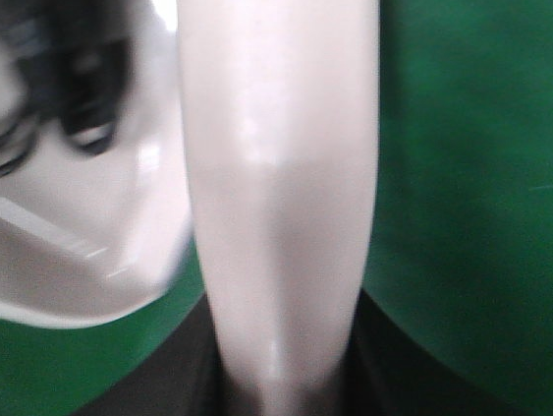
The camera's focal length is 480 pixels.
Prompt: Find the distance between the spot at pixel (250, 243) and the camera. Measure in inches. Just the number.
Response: 3.7

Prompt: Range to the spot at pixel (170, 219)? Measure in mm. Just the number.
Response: 194

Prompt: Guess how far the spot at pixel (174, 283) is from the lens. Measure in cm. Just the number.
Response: 20.6

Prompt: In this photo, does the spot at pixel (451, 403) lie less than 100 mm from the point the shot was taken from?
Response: Yes

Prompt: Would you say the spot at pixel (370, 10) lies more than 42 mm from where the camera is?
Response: Yes

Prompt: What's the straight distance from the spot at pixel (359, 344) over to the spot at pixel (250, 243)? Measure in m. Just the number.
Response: 0.027

